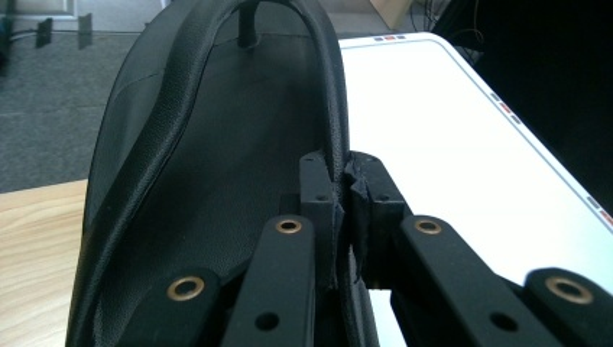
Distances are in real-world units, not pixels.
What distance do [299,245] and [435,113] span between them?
0.224m

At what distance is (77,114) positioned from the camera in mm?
1059

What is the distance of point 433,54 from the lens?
0.940ft

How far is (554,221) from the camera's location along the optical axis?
0.217 m

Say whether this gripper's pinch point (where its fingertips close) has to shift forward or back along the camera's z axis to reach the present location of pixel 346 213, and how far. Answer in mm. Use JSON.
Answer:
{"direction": "back", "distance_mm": 19}

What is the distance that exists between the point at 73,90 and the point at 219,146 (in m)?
1.279

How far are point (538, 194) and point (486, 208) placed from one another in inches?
2.08

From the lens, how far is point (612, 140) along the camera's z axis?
682 mm

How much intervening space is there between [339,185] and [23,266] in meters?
0.320

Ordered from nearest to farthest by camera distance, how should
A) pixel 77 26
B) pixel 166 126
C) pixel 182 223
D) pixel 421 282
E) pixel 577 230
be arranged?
pixel 421 282, pixel 166 126, pixel 182 223, pixel 577 230, pixel 77 26

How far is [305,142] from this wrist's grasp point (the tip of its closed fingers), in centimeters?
4.4

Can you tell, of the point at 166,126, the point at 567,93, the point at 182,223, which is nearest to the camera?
the point at 166,126

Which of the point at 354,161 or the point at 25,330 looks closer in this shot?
the point at 354,161

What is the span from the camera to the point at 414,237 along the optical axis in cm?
7.0

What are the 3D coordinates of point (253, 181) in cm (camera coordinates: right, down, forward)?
(-2.1, 0.4, 13.1)

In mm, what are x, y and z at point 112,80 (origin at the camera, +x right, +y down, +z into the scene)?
(-727, -349, 1170)

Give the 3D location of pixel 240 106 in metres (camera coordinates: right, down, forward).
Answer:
(-0.033, -0.034, 0.160)

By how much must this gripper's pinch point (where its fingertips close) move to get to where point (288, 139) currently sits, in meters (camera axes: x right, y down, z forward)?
(-0.019, -0.022, 0.037)

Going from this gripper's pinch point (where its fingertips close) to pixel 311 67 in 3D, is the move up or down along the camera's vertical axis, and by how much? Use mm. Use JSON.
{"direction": "up", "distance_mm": 66}

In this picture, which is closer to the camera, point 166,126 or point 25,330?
point 166,126

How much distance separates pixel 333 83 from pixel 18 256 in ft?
1.078

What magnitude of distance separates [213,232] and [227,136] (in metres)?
0.051

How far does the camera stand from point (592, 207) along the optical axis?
0.762 ft

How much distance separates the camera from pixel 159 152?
0.092m

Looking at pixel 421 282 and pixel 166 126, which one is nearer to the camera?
pixel 421 282

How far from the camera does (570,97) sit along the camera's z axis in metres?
0.764

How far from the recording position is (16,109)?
40.01 inches
